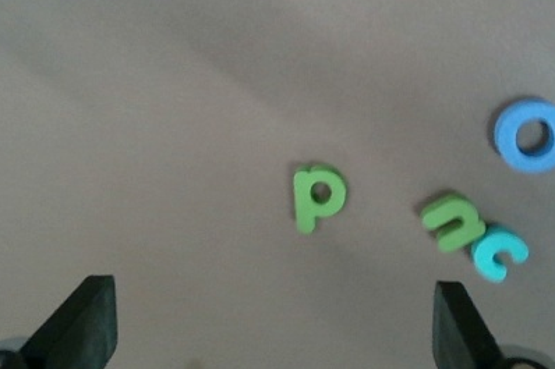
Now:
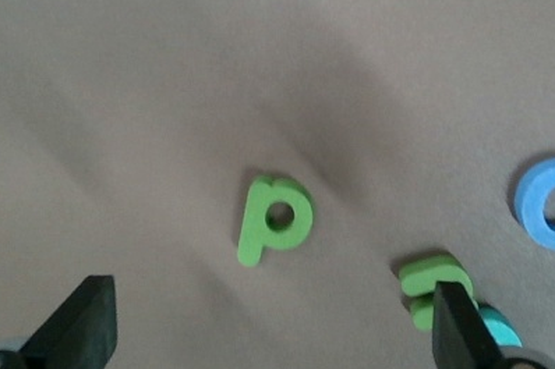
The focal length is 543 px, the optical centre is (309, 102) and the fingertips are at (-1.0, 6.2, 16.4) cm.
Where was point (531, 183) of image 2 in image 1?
[502, 125]
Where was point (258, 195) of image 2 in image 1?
[301, 181]
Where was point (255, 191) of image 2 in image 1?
[298, 178]
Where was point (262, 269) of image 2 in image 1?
[317, 234]
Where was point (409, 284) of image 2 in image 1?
[429, 221]
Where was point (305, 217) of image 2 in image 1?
[339, 189]
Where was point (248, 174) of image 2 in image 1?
[291, 167]
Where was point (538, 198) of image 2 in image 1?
[511, 135]
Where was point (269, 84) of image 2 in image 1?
[291, 86]
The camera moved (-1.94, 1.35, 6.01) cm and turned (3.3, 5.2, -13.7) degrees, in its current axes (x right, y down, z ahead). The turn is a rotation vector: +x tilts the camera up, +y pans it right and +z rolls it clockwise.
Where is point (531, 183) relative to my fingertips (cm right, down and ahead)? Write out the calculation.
Match in image 1: (502, 125)
Lens distortion: small
With the camera's turn undone = (502, 125) rotated by (-3.3, -5.2, 13.7) degrees = (435, 194)
Disparity in x = 435 − 531 = -96 px
Pixels from centre = 435 − 309 = 126 px
Depth = (focal length × move right − pixels from centre × move ahead) / disparity = (543 × (-1.94) − 126 × 6.01) / (-96) = (-1053.42 − 757.26) / (-96) = -1810.68 / (-96) = 18.9 cm
Right of the camera = (x − centre x) × depth / focal length = (531 − 309) × 18.9 / 543 = 7.7 cm
Down from the camera = (y − centre y) × depth / focal length = (183 − 102) × 18.9 / 543 = 2.8 cm
From the fingertips = (right, down, depth) − fingertips = (7.7, 2.8, 18.9) − (-1.0, 6.2, 16.4) = (8.7, -3.4, 2.5) cm
Between the fingers? no
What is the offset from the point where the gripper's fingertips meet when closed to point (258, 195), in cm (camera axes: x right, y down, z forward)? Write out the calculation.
Match in image 1: (301, 181)
Lens distortion: small
With the camera's turn undone = (301, 181) rotated by (-3.3, -5.2, 13.7) degrees = (229, 203)
Disparity in x = 229 − 258 = -29 px
Pixels from centre = 229 − 309 = -80 px
Depth = (focal length × move right − pixels from centre × move ahead) / disparity = (543 × (-1.94) − (-80) × 6.01) / (-29) = (-1053.42 − (-480.8)) / (-29) = -572.62 / (-29) = 19.7 cm
Right of the camera = (x − centre x) × depth / focal length = (258 − 309) × 19.7 / 543 = -1.9 cm
Down from the camera = (y − centre y) × depth / focal length = (195 − 102) × 19.7 / 543 = 3.4 cm
From the fingertips = (right, down, depth) − fingertips = (-1.9, 3.4, 19.7) − (-1.0, 6.2, 16.4) = (-0.9, -2.8, 3.3) cm
Between the fingers? no
